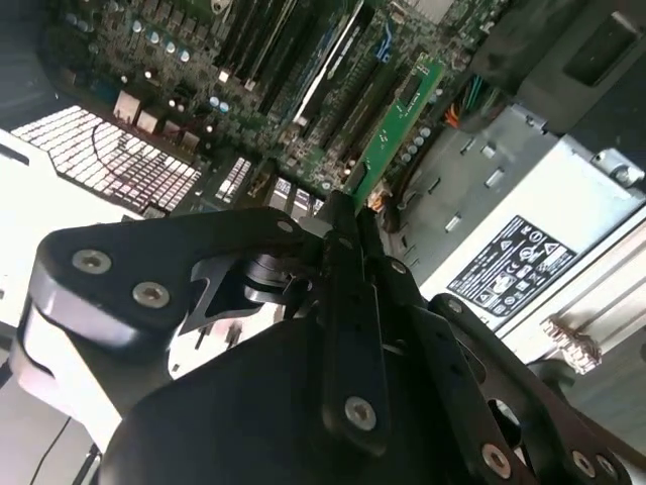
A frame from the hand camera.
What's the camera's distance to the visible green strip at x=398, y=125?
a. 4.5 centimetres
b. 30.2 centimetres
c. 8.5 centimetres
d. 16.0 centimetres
d

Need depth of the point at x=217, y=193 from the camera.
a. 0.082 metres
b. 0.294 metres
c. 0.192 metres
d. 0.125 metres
b

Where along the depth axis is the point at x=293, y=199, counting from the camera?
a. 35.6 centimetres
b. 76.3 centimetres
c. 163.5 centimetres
a

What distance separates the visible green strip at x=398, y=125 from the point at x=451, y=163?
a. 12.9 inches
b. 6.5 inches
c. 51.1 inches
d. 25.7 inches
b

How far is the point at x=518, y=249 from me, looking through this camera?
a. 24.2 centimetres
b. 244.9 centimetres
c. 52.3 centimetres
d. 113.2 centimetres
a

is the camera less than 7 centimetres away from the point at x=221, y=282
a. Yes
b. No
b

